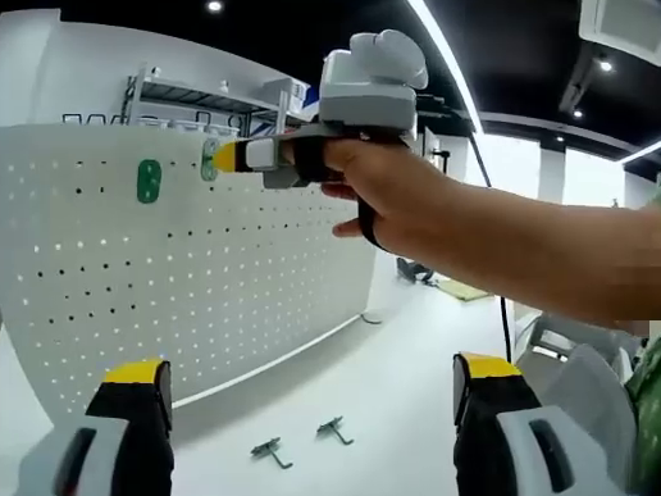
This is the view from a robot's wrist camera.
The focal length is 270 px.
What distance is the spot at pixel (219,121) from the camera at (mm)?
=> Around 2582 millimetres
Depth estimate for the spot at pixel (322,301), please. (in mm)
=> Around 535 millimetres
checking depth order, the spot at pixel (235,318) or the spot at pixel (228,113) nearer the camera?
=> The spot at pixel (235,318)
camera to the spot at pixel (505,380) distance pls
(in mm)
=> Around 77 millimetres
What's the distance from my viewpoint to the spot at pixel (381,112) (mm)?
=> Around 153 millimetres
